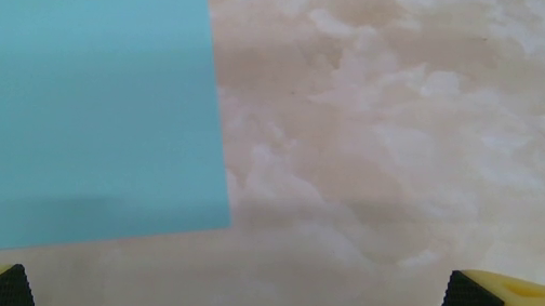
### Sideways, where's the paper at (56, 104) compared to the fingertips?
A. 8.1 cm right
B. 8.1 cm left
B

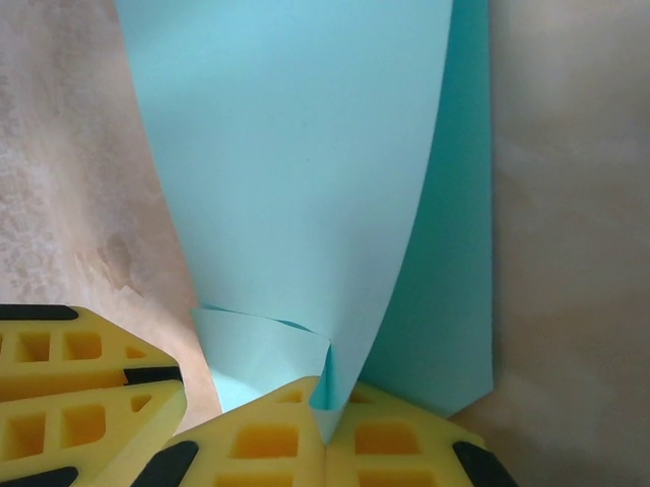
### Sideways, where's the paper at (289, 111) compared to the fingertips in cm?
0.8 cm left

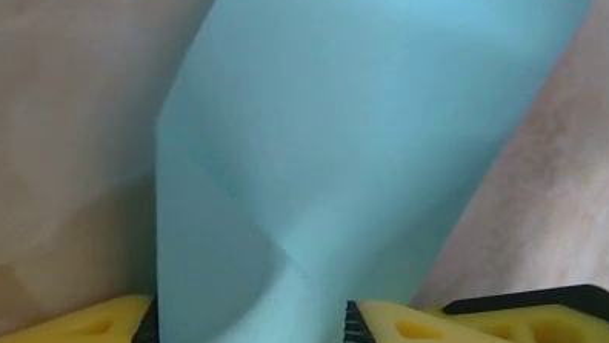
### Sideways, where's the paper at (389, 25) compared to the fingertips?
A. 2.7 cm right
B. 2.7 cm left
A

